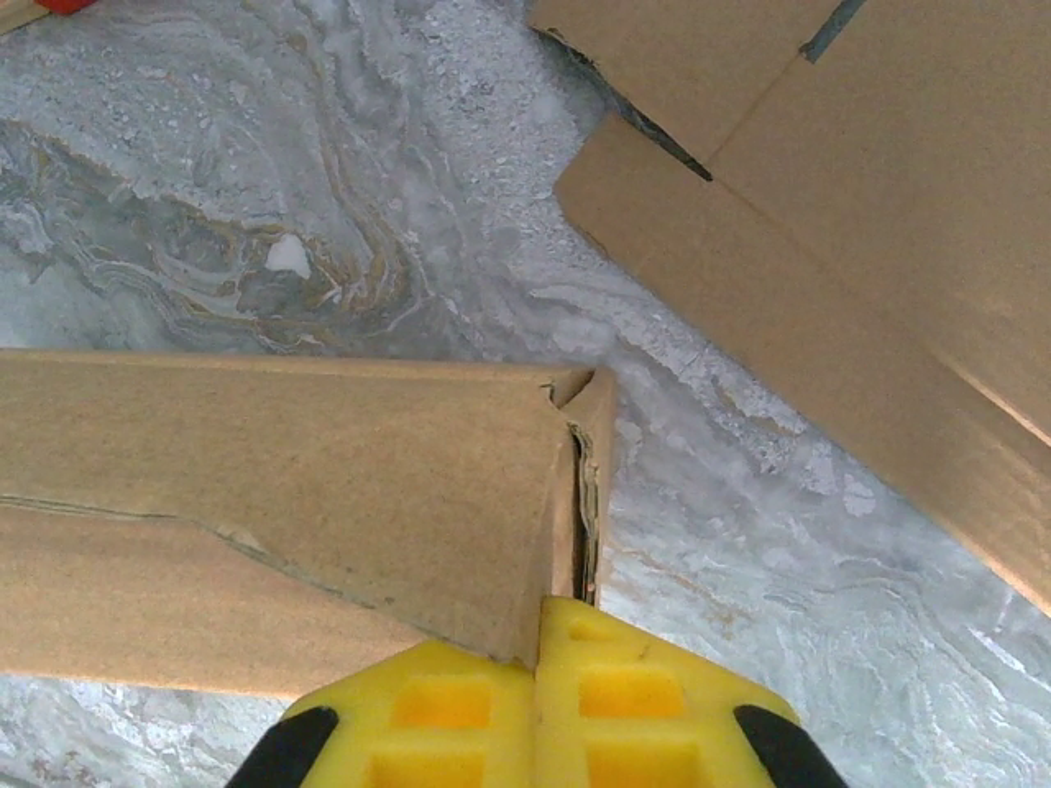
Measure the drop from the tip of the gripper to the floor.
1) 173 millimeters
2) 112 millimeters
1
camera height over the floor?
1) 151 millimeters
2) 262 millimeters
2
